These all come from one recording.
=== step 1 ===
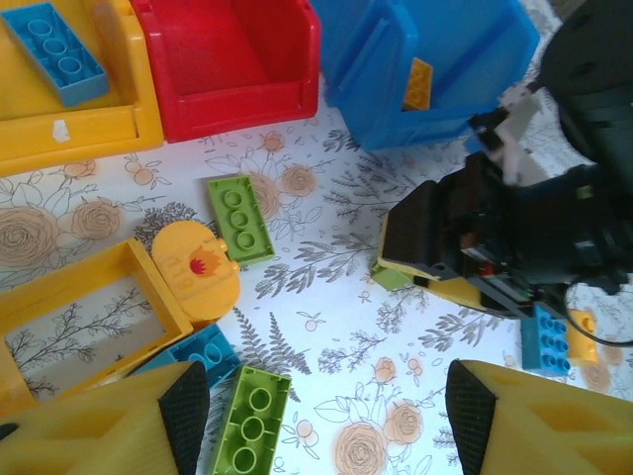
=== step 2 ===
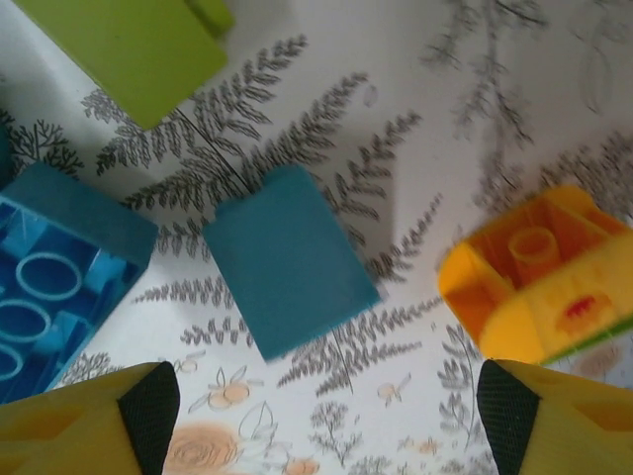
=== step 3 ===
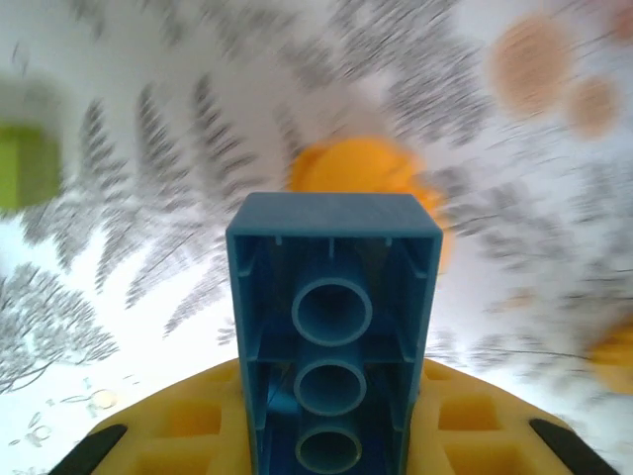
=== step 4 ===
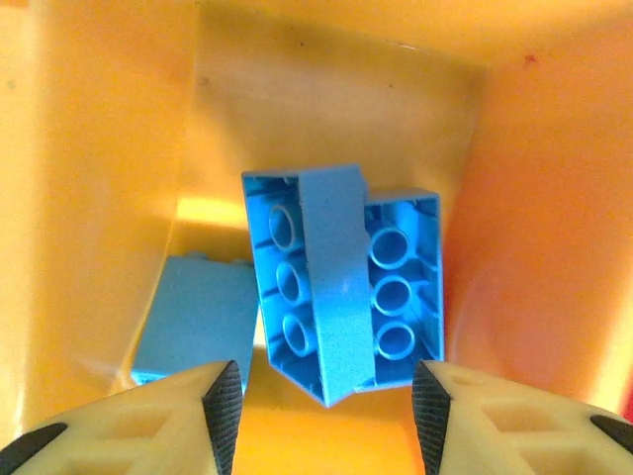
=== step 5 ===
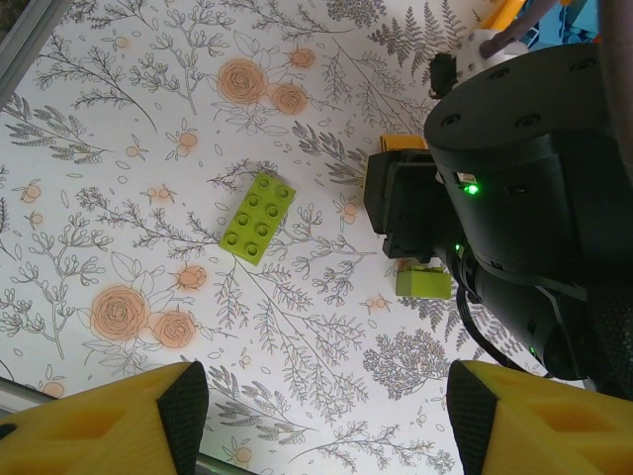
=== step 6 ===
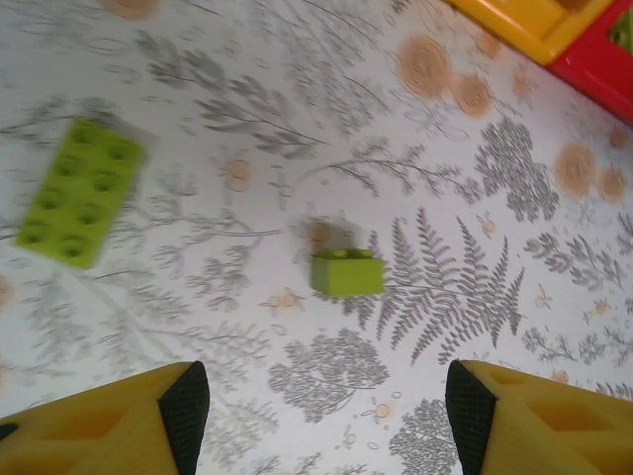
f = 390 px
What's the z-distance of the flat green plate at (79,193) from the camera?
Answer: From where the picture was taken, the flat green plate at (79,193) is about 0.172 metres away.
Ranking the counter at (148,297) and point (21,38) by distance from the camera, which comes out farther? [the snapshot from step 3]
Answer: Of the counter at (148,297) and point (21,38), the one with the larger depth is the counter at (148,297).
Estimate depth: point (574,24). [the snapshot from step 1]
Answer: The distance between the lens and point (574,24) is 0.139 metres.
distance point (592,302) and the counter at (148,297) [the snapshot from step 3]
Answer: The segment joining point (592,302) and the counter at (148,297) has a length of 0.230 metres.
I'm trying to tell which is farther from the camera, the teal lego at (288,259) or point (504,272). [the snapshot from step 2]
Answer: Between the teal lego at (288,259) and point (504,272), the one lying at greater depth is point (504,272).
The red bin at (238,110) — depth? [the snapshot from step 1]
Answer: The distance from the camera to the red bin at (238,110) is 0.269 metres.
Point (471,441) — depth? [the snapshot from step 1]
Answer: The camera is separated from point (471,441) by 0.080 metres.
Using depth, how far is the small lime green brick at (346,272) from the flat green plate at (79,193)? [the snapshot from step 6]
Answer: Measured point to point, the small lime green brick at (346,272) and the flat green plate at (79,193) are 0.131 metres apart.
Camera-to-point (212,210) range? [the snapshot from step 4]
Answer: Point (212,210) has a depth from the camera of 0.133 metres.
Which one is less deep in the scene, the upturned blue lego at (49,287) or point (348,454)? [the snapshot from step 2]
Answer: In the depth comparison of the upturned blue lego at (49,287) and point (348,454), the closer one is the upturned blue lego at (49,287).
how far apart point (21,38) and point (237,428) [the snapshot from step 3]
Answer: Taking depth into account, point (21,38) and point (237,428) are 0.137 metres apart.
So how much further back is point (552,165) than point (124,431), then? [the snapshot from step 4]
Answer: Relative to the camera, point (552,165) is deeper than point (124,431) by 0.031 metres.
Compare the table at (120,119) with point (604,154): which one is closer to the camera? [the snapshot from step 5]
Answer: Comparing how far the table at (120,119) and point (604,154) are from the camera, the nearer is point (604,154).
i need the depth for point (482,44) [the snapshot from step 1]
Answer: The range from the camera to point (482,44) is 0.355 metres.
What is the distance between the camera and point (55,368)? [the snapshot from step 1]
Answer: Looking through the camera, point (55,368) is about 0.210 metres away.
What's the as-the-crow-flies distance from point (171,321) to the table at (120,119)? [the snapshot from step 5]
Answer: Straight-line distance, point (171,321) to the table at (120,119): 0.159 metres.
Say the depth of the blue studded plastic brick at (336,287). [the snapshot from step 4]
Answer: The blue studded plastic brick at (336,287) appears at a camera distance of 0.098 metres.
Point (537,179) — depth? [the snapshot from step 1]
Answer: The range from the camera to point (537,179) is 0.233 metres.
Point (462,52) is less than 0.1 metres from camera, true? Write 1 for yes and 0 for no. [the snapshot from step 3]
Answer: 0
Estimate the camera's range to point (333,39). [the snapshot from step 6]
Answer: Seen from the camera, point (333,39) lies at a depth of 0.230 metres.
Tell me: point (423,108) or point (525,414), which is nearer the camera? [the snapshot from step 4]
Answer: Checking point (423,108) against point (525,414), the one with less depth is point (525,414).
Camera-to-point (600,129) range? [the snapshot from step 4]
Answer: Judging by eye, point (600,129) is 0.086 metres from the camera.
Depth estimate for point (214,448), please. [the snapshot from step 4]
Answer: Looking through the camera, point (214,448) is about 0.074 metres away.
